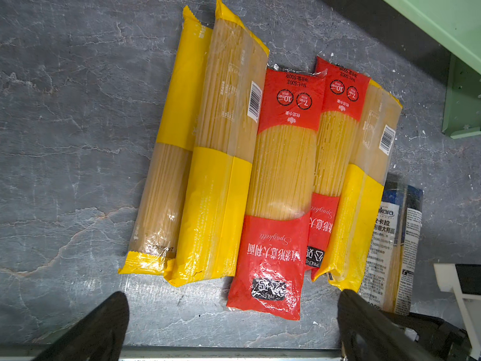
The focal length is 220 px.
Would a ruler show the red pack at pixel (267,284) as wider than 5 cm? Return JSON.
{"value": true}
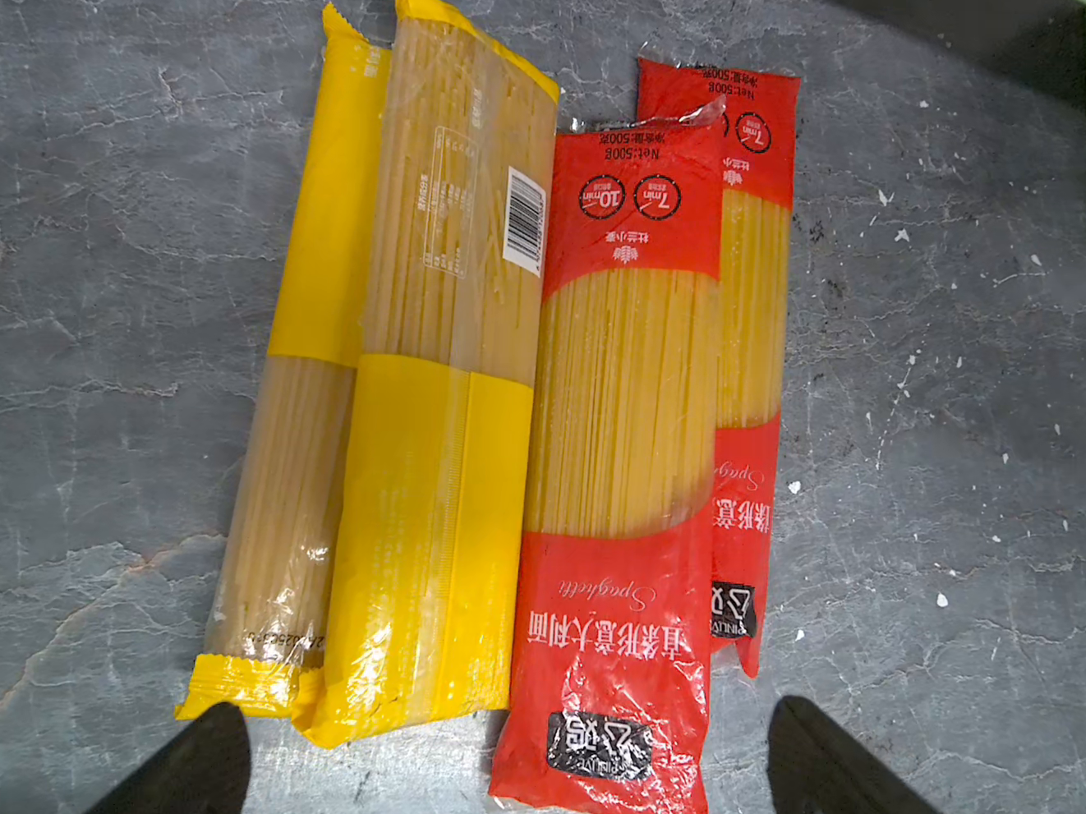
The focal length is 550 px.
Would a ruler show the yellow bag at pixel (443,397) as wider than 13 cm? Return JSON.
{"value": false}
